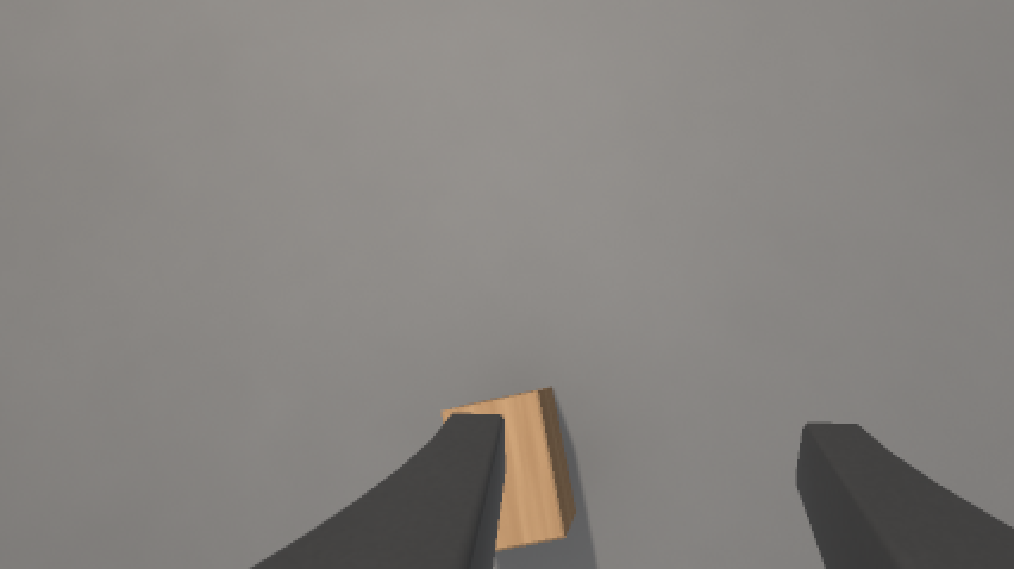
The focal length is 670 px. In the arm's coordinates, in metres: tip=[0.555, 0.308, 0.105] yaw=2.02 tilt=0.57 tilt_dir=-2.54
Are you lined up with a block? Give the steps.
Block: at (529, 470)
Where the gripper would land: (645, 394)
Error right in the image ≈ -0.031 m
Error up in the image ≈ -0.019 m
Image right, in the arm's axes = (cos(yaw), sin(yaw)) = (cos(2.02), sin(2.02)) = (-0.434, 0.901)
Image up, in the arm's axes = (-sin(yaw), cos(yaw)) = (-0.901, -0.434)
Move = error right × image right + error up × image up = -0.031 × (-0.434, 0.901) + (-0.019) × (-0.901, -0.434) = (0.031, -0.020) m
Goal = tip + move = (0.555, 0.308) + (0.031, -0.020) = (0.586, 0.288) m
Length of the move = √(0.031² + (-0.020)²) = 0.037 m
Lined up (within 0.02 m)? 0.037 ≥ 0.02, so no
